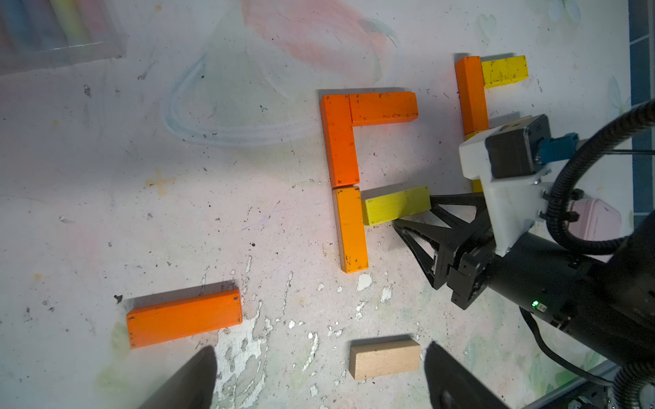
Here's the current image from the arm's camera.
* **foreground pick, the spot at 512,46 vs the spot at 398,305:** the spot at 398,305
* **sensor-to-spot at 65,13 distance:** 0.174 m
* **the spot at 48,294 distance from viewpoint:** 0.183 m
* **the spot at 173,301 distance from viewpoint:** 0.210 m
* **larger camera distance the spot at 119,245 or the spot at 407,47:** the spot at 407,47
* **line length the spot at 48,294 to the spot at 407,47:** 0.423 m
* **real distance the spot at 173,301 to the spot at 119,245:** 0.064 m
